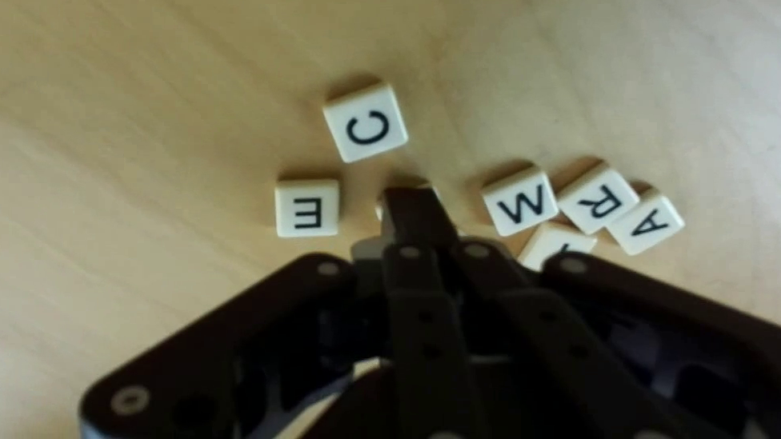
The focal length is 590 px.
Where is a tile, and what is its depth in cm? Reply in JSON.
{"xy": [362, 113], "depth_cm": 15.2}
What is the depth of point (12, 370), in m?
0.204
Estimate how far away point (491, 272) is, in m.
0.120
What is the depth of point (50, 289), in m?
0.185
